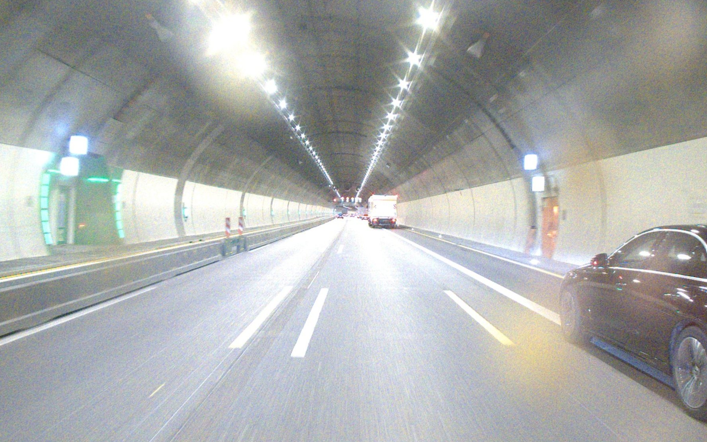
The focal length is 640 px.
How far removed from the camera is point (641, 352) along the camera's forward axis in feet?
20.0

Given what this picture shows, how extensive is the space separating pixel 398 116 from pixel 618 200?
22140 millimetres

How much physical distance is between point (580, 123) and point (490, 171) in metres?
13.5

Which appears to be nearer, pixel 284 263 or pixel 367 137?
pixel 284 263

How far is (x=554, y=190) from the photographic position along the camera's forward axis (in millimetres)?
22288

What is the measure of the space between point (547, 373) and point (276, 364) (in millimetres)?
2735

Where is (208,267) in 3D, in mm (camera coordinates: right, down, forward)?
(-4068, 1241, 18124)

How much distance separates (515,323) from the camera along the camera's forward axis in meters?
9.29

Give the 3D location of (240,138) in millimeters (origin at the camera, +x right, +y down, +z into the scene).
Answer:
(-7102, -4951, 40390)

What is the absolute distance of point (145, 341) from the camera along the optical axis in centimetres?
772

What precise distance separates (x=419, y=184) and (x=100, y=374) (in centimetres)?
5649

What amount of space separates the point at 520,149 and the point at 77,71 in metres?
15.8

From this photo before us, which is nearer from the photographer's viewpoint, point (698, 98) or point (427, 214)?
point (698, 98)

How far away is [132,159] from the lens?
26756 millimetres

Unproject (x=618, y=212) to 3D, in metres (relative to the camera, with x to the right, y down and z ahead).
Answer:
(7.25, -0.22, 17.30)

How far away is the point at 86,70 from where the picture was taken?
18.7 meters

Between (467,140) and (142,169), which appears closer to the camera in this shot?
(142,169)

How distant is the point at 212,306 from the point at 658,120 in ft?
33.8

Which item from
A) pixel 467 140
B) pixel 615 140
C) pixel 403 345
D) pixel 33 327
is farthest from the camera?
pixel 467 140

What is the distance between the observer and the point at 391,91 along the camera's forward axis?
33.0 metres

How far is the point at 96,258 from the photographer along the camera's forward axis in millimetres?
20164

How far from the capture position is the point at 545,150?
2203 centimetres

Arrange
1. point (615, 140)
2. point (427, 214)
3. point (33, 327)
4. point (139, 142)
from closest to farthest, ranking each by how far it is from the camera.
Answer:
point (33, 327) < point (615, 140) < point (139, 142) < point (427, 214)
